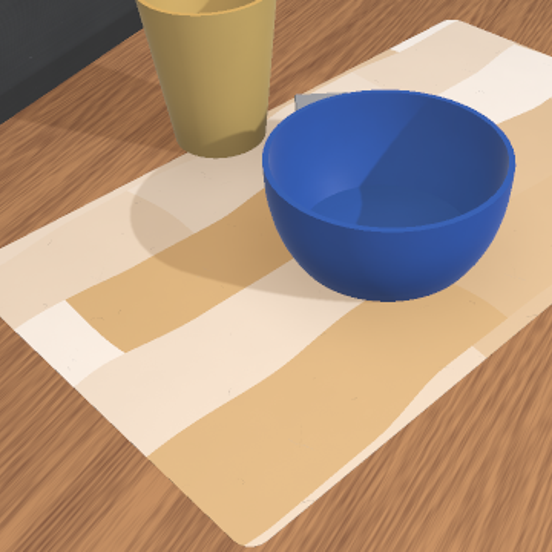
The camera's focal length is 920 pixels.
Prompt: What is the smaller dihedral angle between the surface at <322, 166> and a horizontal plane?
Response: 71°

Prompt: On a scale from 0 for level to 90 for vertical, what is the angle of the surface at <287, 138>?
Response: 88°

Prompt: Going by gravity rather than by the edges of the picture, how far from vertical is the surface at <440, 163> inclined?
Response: 18°

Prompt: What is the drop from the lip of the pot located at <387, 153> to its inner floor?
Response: 5.6 cm

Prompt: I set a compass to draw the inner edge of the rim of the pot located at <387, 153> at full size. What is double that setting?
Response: 12.6 cm

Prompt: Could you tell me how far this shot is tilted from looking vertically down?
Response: 49°

